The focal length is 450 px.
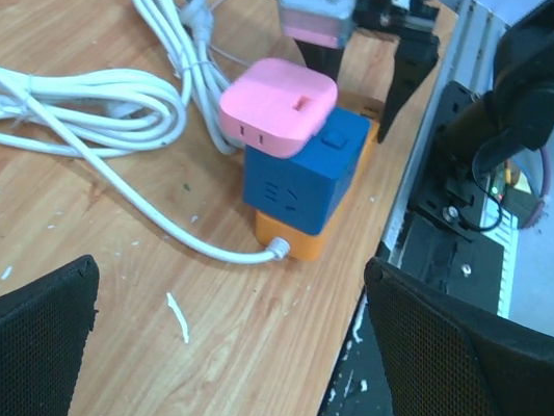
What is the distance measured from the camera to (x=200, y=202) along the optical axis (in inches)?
12.88

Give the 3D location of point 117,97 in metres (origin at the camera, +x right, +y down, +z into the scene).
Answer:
(-0.105, -0.073, 0.285)

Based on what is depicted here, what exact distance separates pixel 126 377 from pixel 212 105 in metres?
0.198

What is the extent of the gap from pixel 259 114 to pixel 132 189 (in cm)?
10.6

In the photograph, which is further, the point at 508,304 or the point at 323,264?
the point at 508,304

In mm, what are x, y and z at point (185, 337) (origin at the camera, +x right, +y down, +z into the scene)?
(-58, 82, 279)

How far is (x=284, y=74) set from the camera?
271mm

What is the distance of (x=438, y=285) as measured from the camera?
0.387 metres

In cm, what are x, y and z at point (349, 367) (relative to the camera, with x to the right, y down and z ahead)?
(5.0, 11.1, 32.0)

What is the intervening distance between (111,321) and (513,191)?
1.389 ft

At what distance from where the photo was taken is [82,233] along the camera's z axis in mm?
279

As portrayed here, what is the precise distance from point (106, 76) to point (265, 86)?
11.2cm

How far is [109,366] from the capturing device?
25.3cm

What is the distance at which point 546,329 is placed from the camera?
1.375 feet

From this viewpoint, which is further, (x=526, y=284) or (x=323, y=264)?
(x=526, y=284)

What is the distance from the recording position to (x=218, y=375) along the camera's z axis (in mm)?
278

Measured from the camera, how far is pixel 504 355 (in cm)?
7.5

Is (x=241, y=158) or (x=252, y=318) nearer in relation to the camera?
(x=252, y=318)

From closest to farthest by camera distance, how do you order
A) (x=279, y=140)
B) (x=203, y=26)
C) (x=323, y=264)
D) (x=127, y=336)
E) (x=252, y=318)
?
(x=279, y=140) < (x=127, y=336) < (x=252, y=318) < (x=323, y=264) < (x=203, y=26)

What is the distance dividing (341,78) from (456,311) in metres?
0.391

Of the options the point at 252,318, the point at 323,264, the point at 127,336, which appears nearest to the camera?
the point at 127,336

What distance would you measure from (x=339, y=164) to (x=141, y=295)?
14.7cm

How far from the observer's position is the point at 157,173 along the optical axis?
32.3cm
